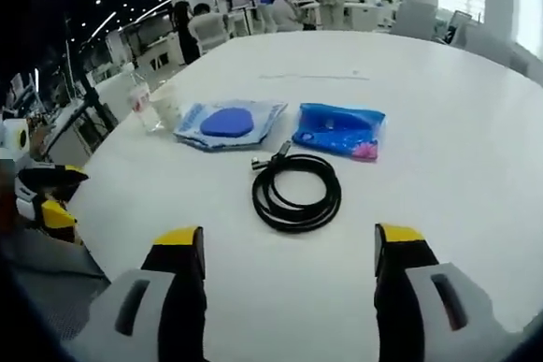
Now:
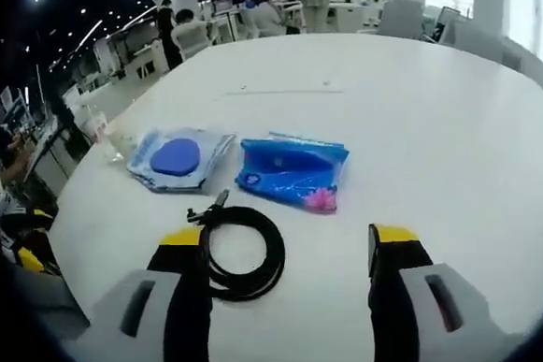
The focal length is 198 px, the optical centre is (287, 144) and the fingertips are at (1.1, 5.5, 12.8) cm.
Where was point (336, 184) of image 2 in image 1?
[376, 139]
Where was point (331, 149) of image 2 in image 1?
[371, 112]
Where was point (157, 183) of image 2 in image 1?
[211, 143]
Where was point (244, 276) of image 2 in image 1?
[308, 207]
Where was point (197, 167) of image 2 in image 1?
[253, 129]
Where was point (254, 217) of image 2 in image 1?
[314, 163]
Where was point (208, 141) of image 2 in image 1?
[260, 109]
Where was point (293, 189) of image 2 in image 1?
[343, 142]
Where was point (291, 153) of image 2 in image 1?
[339, 116]
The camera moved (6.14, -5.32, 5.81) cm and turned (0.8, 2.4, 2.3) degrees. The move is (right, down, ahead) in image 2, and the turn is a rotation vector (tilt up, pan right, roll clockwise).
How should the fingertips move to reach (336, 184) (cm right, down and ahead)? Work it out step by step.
Match in image 1: (376, 139)
Lens distortion: too large to triangulate
Estimated depth: about 21.0 cm
Right of the camera: about 5.4 cm
Down from the camera: about 4.4 cm
From the fingertips = (right, down, depth) - fingertips = (5.4, 4.4, 21.0) - (1.1, 5.5, 12.8) = (4.3, -1.1, 8.2) cm
Is that point where the fingertips would close? no
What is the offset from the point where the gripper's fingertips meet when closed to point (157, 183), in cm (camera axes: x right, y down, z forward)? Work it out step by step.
Match in image 1: (211, 143)
Lens distortion: too large to triangulate
Estimated depth: about 25.6 cm
Right of the camera: about -20.3 cm
Down from the camera: about 6.1 cm
From the fingertips = (right, down, depth) - fingertips = (-20.3, 6.1, 25.6) - (1.1, 5.5, 12.8) = (-21.4, 0.6, 12.8) cm
Is that point where the fingertips would close? no
